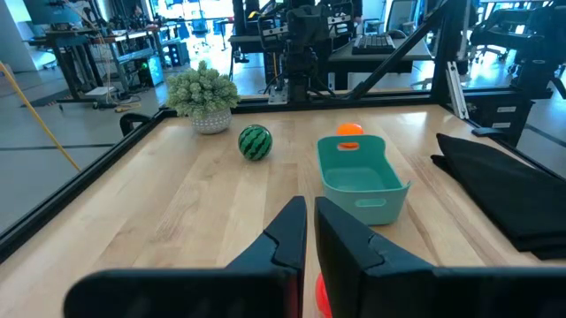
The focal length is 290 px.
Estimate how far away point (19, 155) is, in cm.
251.4
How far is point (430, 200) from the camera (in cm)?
38.9
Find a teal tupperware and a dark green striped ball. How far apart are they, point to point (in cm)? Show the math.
Teal tupperware: at (347, 170), depth ≈ 45.9 cm
Dark green striped ball: at (254, 140), depth ≈ 49.0 cm
Offset across the image ≈ 16.0 cm
Depth offset = 49.0 - 45.9 = 3.1 cm
Straight-line distance = √(offset across the image² + depth offset²) = √(16.0² + 3.1²) = 16.3 cm
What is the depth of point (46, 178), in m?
2.140
